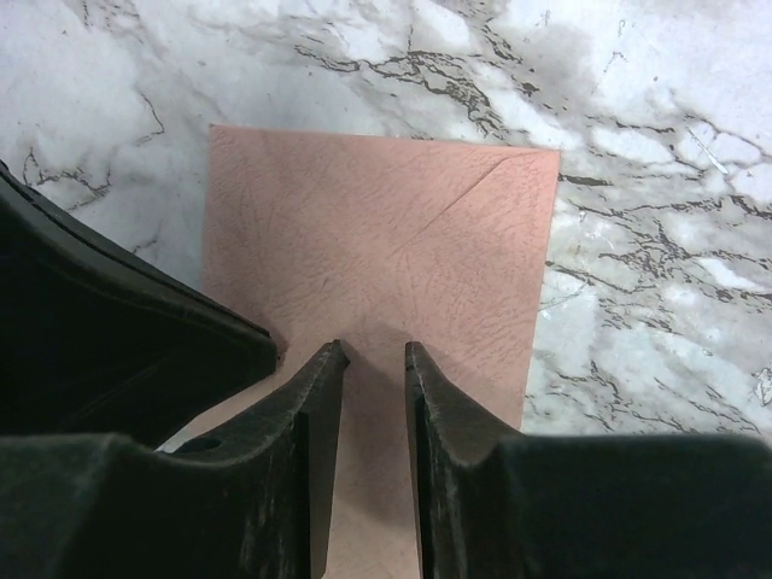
What is the separation between the fingertips and the envelope?
1: 0.016 m
2: 0.076 m
3: 0.007 m
4: 0.035 m
4: 0.035 m
